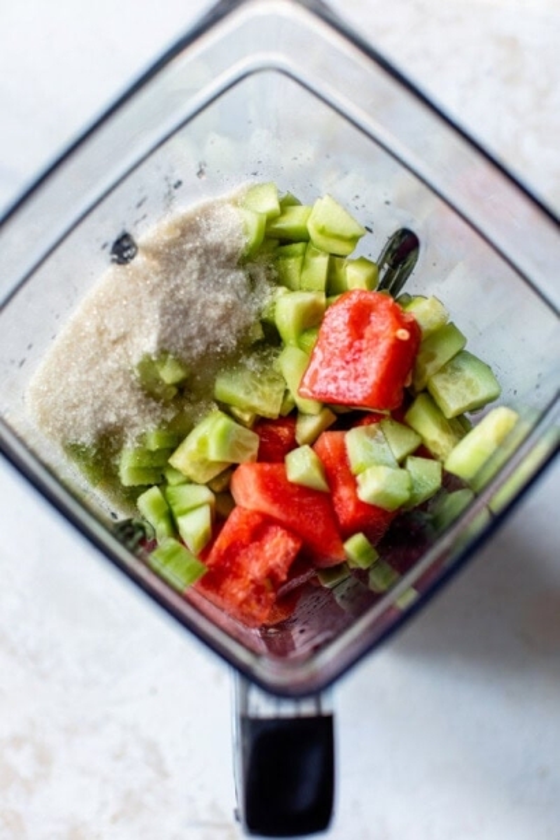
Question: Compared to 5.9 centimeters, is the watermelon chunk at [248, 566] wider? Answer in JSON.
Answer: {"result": false}

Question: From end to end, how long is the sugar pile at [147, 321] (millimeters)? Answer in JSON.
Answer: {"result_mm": 95}

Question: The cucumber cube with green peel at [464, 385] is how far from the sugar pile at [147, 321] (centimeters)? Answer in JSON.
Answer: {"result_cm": 10.6}

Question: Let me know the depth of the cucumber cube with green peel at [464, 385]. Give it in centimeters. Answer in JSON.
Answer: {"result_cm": 49.9}

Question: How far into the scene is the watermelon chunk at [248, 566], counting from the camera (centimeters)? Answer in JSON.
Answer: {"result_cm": 47.5}

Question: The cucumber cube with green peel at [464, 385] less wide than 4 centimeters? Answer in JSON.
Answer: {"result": true}

